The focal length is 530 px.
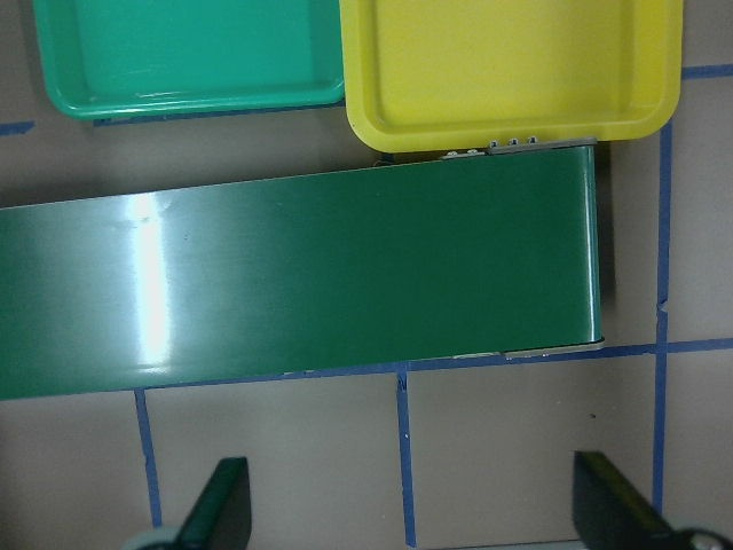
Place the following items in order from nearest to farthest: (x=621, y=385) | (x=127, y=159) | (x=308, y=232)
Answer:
(x=308, y=232)
(x=127, y=159)
(x=621, y=385)

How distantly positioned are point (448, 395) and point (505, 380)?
0.180ft

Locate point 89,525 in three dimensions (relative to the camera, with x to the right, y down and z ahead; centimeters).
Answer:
(-27.8, 24.9, 52.7)

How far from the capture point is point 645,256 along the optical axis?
1.555 ft

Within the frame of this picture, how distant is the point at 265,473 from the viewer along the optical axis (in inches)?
20.28

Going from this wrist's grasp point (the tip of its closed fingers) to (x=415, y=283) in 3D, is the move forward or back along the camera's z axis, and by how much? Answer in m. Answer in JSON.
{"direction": "forward", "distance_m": 0.248}

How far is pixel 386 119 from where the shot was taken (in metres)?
0.451

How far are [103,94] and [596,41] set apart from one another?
41.6 cm

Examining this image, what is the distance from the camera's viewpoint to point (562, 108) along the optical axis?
0.451 m

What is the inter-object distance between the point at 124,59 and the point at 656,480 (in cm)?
62.0

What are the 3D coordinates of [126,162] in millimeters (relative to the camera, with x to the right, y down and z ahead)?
(-211, -98, 463)

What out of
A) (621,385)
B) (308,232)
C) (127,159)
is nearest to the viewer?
(308,232)

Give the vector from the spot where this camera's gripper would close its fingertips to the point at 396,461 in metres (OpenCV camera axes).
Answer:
(0.015, 0.121, 0.352)

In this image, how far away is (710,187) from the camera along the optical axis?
46.3 cm

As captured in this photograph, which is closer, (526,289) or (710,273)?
(526,289)

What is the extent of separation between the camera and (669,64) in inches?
16.51

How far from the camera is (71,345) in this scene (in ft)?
1.376

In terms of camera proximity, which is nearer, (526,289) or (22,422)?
(526,289)

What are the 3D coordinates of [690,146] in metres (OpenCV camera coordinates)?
(0.276, -0.111, 0.456)

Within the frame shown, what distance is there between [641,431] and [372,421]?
25.6 cm

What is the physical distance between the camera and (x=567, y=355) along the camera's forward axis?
0.491m

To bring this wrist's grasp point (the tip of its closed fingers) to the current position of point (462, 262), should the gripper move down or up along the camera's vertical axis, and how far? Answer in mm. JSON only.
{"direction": "up", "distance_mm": 67}

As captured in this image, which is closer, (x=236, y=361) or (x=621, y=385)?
(x=236, y=361)

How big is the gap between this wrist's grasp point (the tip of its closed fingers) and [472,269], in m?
0.262

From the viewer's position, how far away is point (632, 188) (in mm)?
463

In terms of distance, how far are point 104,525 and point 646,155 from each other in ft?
2.024

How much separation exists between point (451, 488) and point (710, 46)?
1.490 feet
